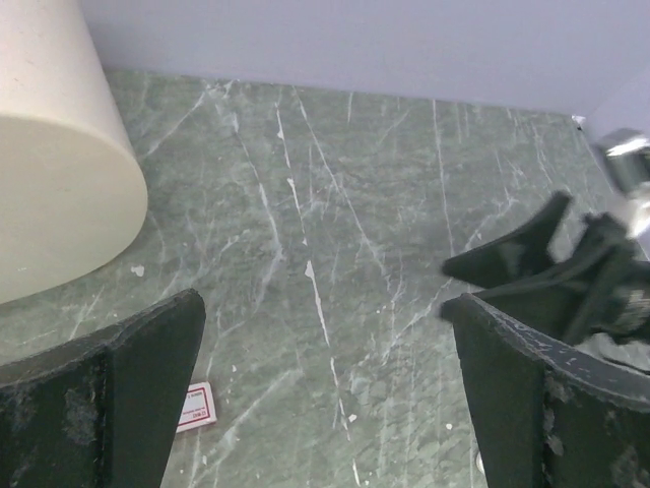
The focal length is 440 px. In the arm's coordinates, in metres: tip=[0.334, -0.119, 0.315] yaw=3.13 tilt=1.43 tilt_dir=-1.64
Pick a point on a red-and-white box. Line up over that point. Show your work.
Red-and-white box: pixel (200, 412)
Spot straight below the gripper: (219, 425)
Gap right in the image ≈ -0.020 m
Gap up in the image ≈ 0.008 m
Image right, in the arm's axes = (cos(yaw), sin(yaw)) = (cos(3.13), sin(3.13)) = (-1.000, 0.012)
Image up, in the arm's axes = (-sin(yaw), cos(yaw)) = (-0.012, -1.000)
Move = gap right × image right + gap up × image up = -0.020 × (-1.000, 0.012) + 0.008 × (-0.012, -1.000) = (0.020, -0.008) m
Target = tip + move = (0.334, -0.119) + (0.020, -0.008) = (0.354, -0.127) m
Distance to move = √(0.020² + (-0.008)²) = 0.022 m
Lined up before moving (within 0.02 m)? 0.022 ≥ 0.02, so no
